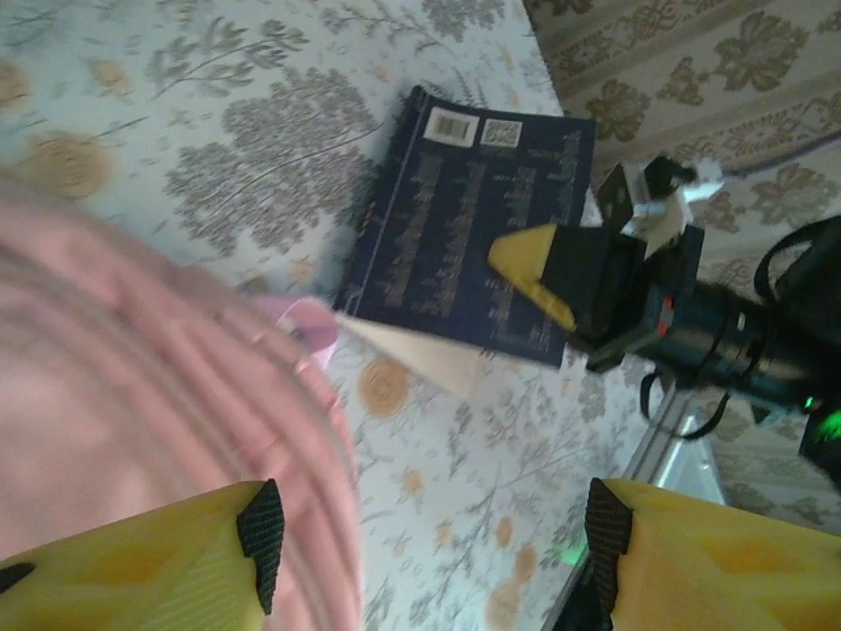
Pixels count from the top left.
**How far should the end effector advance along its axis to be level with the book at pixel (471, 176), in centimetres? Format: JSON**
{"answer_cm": 27.0}

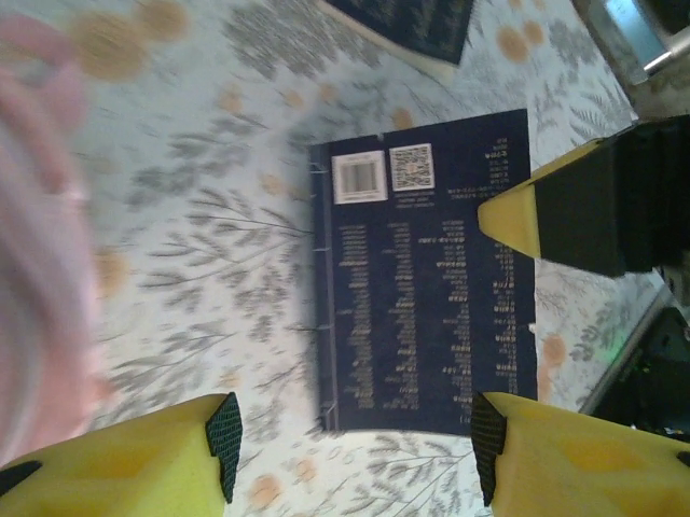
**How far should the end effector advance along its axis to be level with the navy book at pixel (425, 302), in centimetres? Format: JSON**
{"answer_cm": 13.6}

